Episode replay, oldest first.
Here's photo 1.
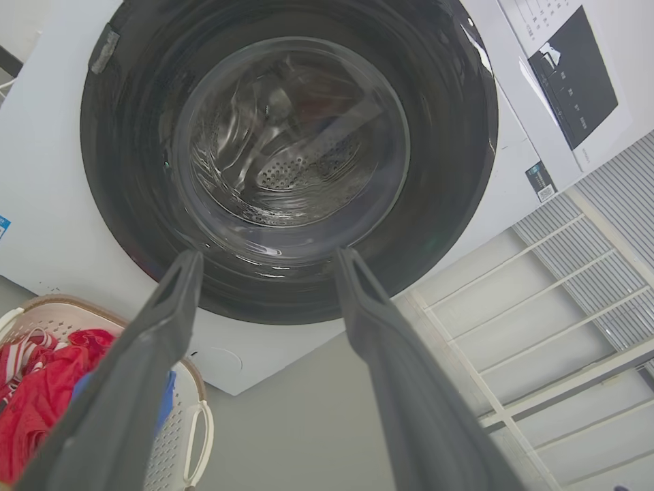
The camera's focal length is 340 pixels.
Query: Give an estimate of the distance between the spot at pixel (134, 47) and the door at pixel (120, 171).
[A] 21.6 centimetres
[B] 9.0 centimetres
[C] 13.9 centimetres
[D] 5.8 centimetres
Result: C
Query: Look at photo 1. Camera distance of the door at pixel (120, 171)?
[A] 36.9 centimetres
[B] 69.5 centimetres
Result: A
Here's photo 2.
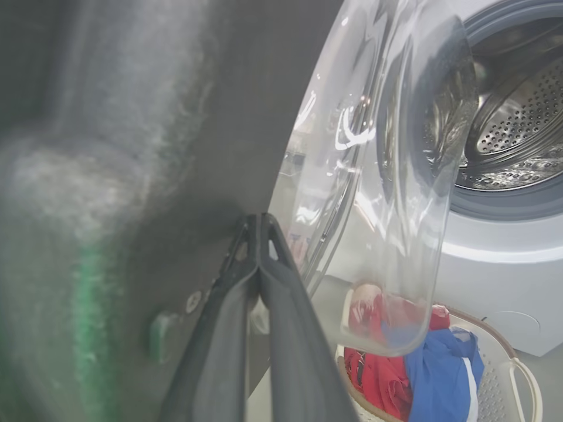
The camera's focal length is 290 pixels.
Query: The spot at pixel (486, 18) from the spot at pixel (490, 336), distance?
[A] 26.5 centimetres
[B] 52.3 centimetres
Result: B
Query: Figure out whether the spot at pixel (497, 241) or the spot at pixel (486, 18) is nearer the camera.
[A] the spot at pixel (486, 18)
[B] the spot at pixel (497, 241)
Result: A
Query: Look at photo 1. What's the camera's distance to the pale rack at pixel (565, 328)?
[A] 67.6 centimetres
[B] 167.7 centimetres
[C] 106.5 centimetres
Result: B
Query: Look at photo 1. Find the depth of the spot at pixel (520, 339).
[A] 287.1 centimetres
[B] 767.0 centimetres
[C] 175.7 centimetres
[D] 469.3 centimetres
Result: C
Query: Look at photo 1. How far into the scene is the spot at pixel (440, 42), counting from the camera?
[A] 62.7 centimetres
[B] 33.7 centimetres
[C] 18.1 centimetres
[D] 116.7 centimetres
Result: B
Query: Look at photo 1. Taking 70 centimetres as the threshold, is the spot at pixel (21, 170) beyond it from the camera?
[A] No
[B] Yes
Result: A
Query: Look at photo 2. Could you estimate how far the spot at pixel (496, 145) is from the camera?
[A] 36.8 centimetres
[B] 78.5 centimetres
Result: B
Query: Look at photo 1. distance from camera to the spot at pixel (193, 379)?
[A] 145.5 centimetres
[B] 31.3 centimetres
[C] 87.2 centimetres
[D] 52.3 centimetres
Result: D
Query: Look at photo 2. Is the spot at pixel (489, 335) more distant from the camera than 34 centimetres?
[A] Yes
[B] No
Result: A
